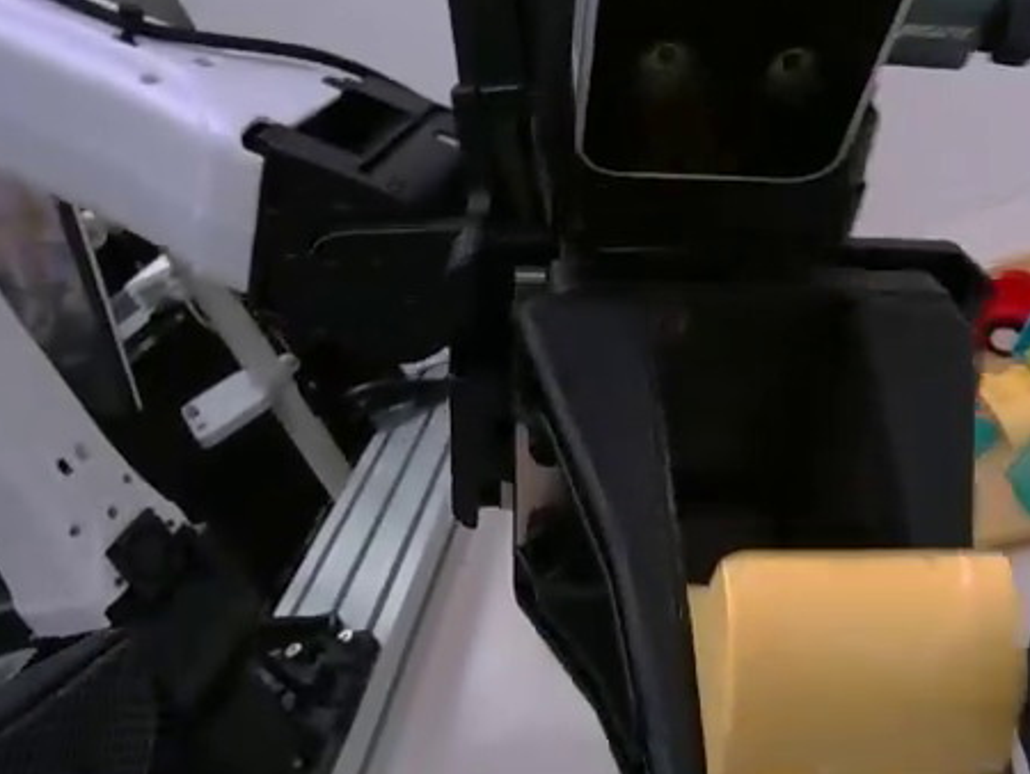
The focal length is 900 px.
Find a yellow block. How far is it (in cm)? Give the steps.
Position in the image: (859, 692)
Endpoints: (701, 707), (1023, 701)
Span in pixels = sqrt((1023 - 701)**2 + (707 - 701)**2) = 322 px
Actual span ~ 3.3 cm
Distance from the camera = focal length * actual span / span in pixels = 900 * 3.3 / 322 = 9.2 cm
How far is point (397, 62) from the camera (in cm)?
74.3
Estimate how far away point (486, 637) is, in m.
0.574
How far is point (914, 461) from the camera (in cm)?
13.0
